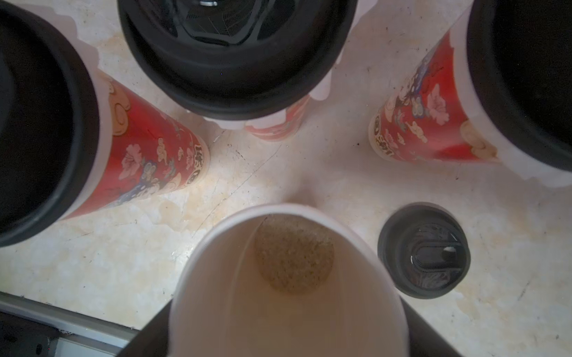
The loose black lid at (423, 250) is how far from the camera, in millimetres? Close to 237 mm.
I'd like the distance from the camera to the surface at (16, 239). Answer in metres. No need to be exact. 0.09 m from the camera.
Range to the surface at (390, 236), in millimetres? Depth: 243 mm.
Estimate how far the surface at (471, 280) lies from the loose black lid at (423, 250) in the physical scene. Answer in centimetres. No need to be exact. About 7 cm.
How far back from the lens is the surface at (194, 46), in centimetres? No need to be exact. Approximately 7 cm.
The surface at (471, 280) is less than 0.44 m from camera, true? yes
